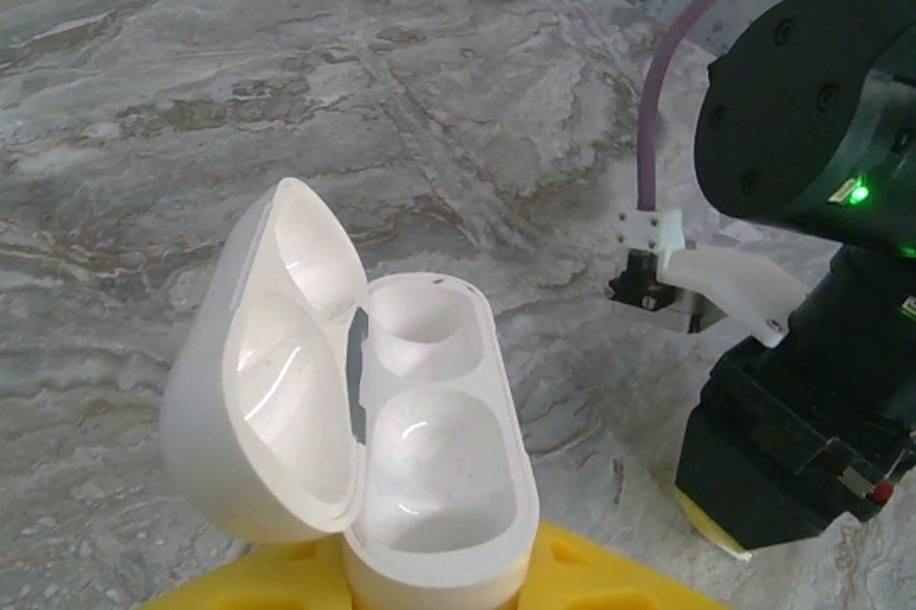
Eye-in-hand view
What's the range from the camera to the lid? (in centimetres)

6.7 centimeters.

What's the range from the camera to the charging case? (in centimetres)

7.5 centimeters.

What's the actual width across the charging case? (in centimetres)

4.4 centimeters.

